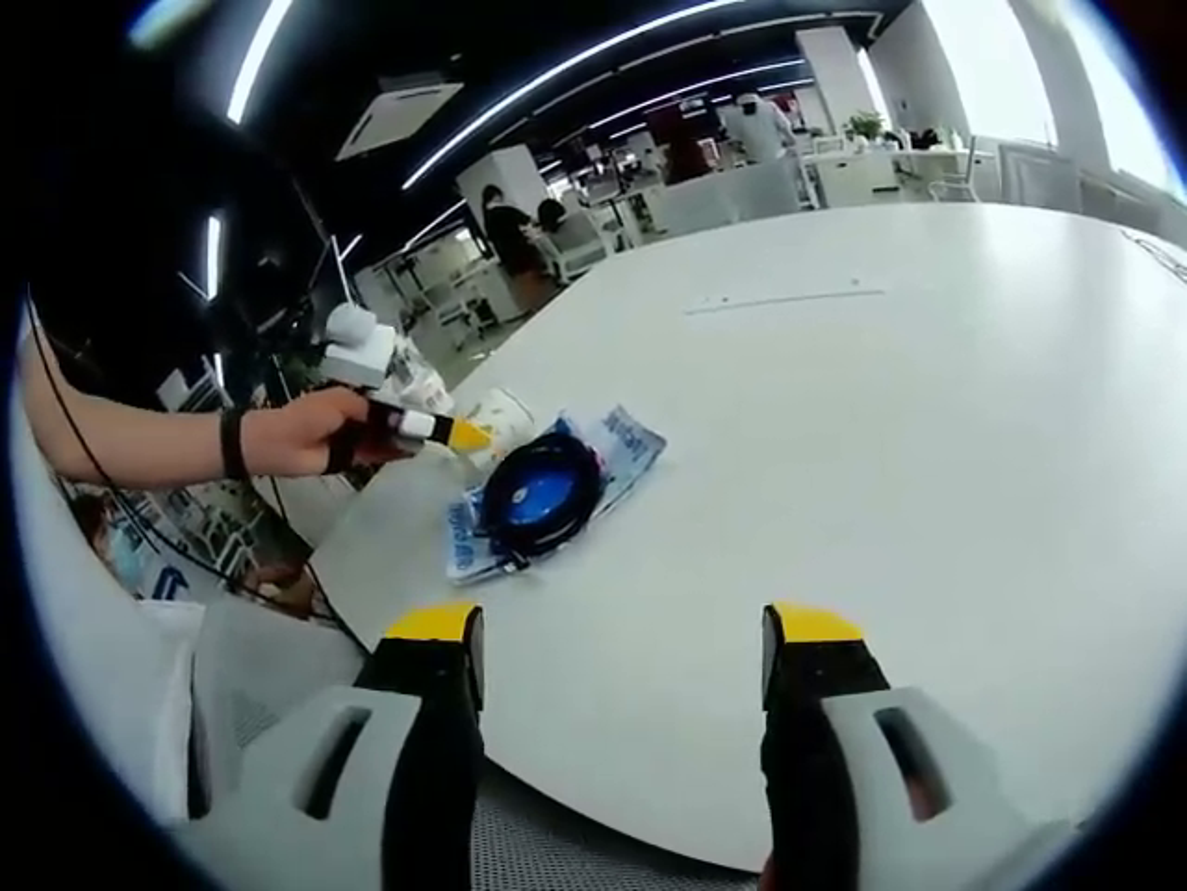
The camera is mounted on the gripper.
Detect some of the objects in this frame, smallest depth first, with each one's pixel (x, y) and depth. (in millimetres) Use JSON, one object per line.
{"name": "black cable coil", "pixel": [522, 542], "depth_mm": 288}
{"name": "white paper cup", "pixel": [509, 422], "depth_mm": 407}
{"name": "white office chair", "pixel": [765, 190], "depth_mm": 952}
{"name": "white office chair", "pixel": [700, 205], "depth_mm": 1062}
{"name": "white cabinet", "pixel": [844, 180], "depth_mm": 2174}
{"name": "white office chair", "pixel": [577, 245], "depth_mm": 2846}
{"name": "white office chair", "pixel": [451, 316], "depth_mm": 4519}

